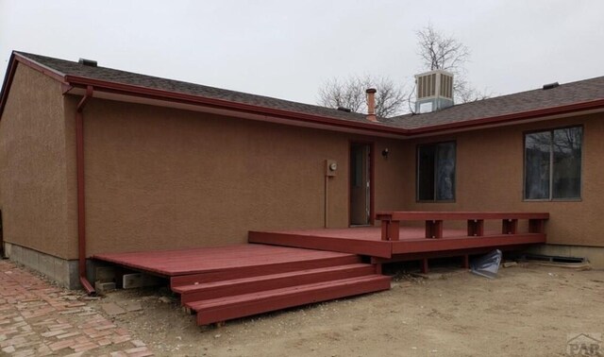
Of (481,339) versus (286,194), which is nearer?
(481,339)

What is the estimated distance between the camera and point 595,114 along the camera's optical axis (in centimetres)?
707

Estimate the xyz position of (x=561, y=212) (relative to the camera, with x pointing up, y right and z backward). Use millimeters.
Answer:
(-575, 4450, -7508)

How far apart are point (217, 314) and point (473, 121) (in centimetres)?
623

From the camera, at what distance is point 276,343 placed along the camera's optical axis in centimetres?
371

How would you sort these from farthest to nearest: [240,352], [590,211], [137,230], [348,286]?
[590,211] > [137,230] > [348,286] > [240,352]

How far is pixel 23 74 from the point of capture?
7184 millimetres

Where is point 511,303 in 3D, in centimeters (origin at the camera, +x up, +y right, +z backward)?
(-145, 244, -507)

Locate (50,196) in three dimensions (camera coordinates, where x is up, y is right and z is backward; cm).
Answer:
(-26, -350, -607)

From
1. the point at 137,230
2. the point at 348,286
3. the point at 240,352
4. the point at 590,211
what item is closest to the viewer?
the point at 240,352

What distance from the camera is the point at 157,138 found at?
6.30 m

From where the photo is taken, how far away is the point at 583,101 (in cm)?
688

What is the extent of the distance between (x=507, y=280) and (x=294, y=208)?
3.62 metres

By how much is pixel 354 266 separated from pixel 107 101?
3.93m

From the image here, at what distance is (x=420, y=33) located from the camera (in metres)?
23.1

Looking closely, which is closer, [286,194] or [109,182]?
[109,182]

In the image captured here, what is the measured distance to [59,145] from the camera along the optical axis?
5.66 metres

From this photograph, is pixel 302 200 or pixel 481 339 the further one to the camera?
pixel 302 200

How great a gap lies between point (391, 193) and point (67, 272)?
21.3ft

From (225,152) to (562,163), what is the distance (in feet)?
18.8

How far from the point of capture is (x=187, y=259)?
525 cm

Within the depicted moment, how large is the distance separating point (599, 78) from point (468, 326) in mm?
7233

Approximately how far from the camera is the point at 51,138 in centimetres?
596
